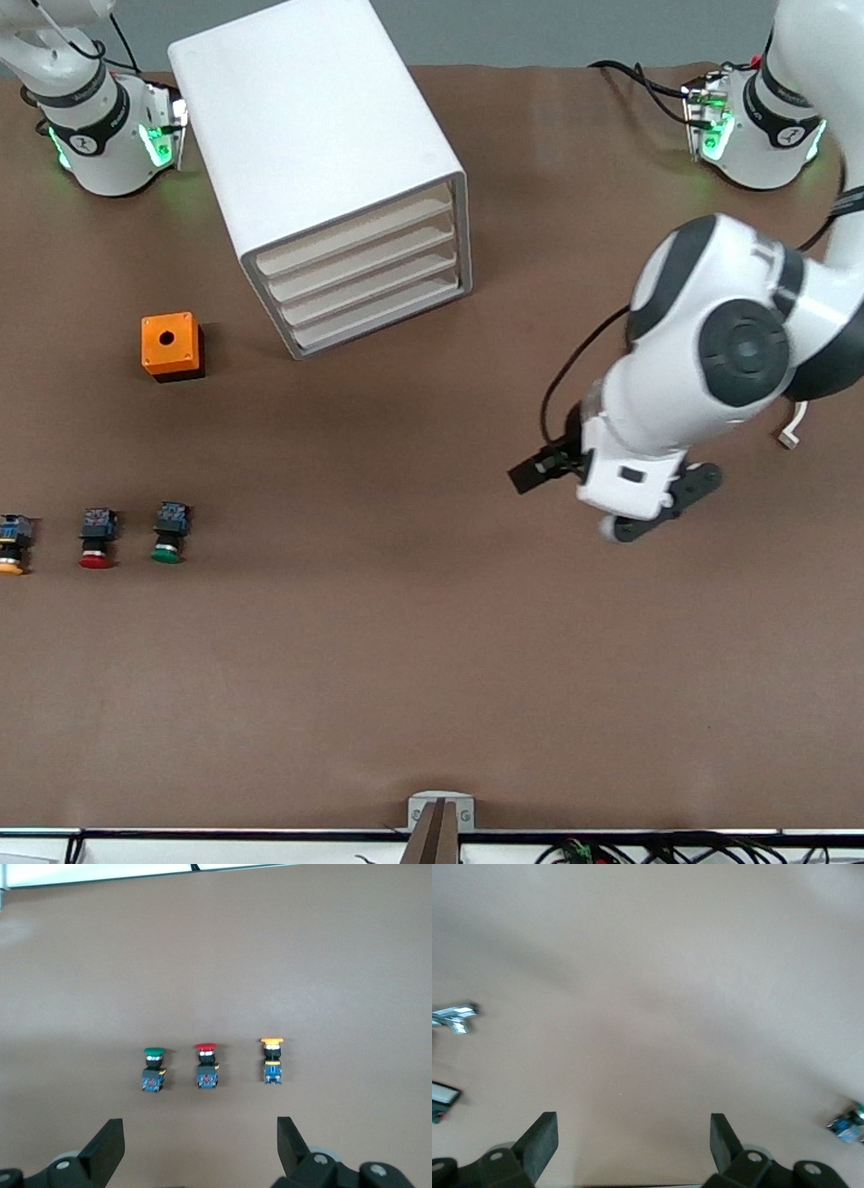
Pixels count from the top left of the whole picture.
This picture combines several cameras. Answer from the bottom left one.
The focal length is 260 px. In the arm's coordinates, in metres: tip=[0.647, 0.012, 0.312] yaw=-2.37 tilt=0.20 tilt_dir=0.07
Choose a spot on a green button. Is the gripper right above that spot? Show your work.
Green button: at (154, 1066)
Spot straight below the gripper: (236, 1061)
Offset right in the image ≈ -0.148 m
Offset up in the image ≈ -0.008 m
Image right, in the arm's axes = (cos(yaw), sin(yaw)) = (cos(-2.37), sin(-2.37)) = (-0.717, -0.697)
Image up, in the arm's axes = (-sin(yaw), cos(yaw)) = (0.697, -0.717)
Move = offset right * image right + offset up * image up = -0.148 * (-0.717, -0.697) + (-0.008) * (0.697, -0.717) = (0.101, 0.109) m
Goal = tip + move = (0.647, 0.012) + (0.101, 0.109) = (0.748, 0.121) m
Distance to move = sqrt(0.101^2 + 0.109^2) = 0.149 m
Lined up (within 0.02 m)? 0.149 >= 0.02, so no
